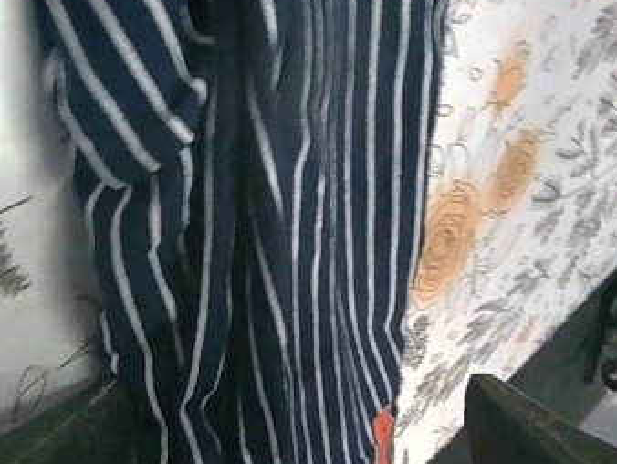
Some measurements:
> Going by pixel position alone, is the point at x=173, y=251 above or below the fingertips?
Above.
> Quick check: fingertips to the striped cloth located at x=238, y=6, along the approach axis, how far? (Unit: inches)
1.0 inches.
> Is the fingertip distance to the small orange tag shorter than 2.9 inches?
Yes.
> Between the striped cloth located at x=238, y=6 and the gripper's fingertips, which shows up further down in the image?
The gripper's fingertips.
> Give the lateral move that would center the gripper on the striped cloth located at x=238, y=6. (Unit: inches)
0.4 inches left.
